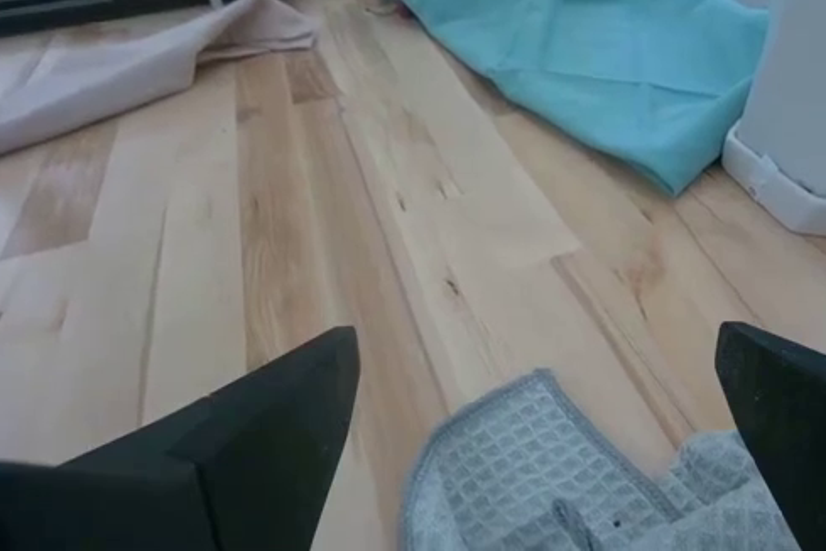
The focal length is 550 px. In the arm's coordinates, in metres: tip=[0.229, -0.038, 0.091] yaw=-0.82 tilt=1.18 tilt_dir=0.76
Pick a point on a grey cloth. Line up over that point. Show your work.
Grey cloth: pixel (524, 482)
Where the gripper would land: (524, 527)
Gap right in the image ~ 0.001 m
Gap up in the image ~ 0.016 m
Image right, in the arm's axes = (cos(yaw), sin(yaw)) = (cos(-0.82), sin(-0.82)) = (0.682, -0.731)
Image up, in the arm's axes = (-sin(yaw), cos(yaw)) = (0.731, 0.682)
Move = gap right * image right + gap up * image up = 0.001 * (0.682, -0.731) + 0.016 * (0.731, 0.682) = (0.012, 0.010) m
New position = tip + move = (0.229, -0.038) + (0.012, 0.010) = (0.241, -0.028) m
Length of the move = sqrt(0.012**2 + 0.010**2) = 0.016 m
Lined up before the move (within 0.02 m)? 0.016 < 0.02, so yes
